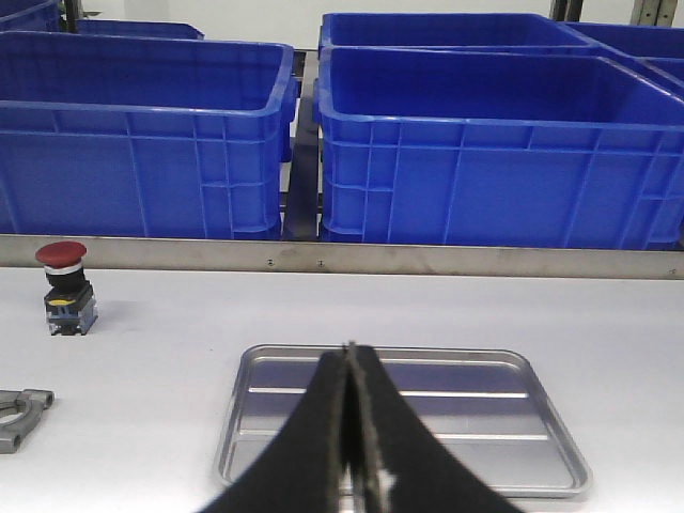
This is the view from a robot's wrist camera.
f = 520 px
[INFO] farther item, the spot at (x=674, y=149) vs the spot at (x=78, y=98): spot at (x=78, y=98)
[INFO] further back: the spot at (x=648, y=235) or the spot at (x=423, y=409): spot at (x=648, y=235)
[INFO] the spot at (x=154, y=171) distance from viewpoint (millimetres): 544
